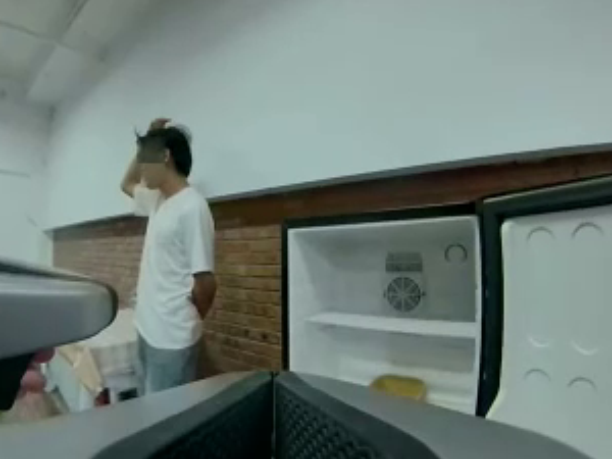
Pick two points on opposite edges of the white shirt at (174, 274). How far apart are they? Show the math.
Physical span ≈ 61.5 cm
Opposite edges: (174, 194), (174, 347)
Span in the image = 347 - 194 = 153 px
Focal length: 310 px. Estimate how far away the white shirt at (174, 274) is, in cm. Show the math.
Distance from the camera = focal length × physical span / span in the image = 310 × 61.5 / 153 = 124.6 cm
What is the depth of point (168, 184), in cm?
123.2
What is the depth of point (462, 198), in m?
0.954
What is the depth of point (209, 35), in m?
1.573
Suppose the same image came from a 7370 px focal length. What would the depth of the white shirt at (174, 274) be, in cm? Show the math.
Distance from the camera = focal length × physical span / span in the image = 7370 × 61.5 / 153 = 2962.5 cm
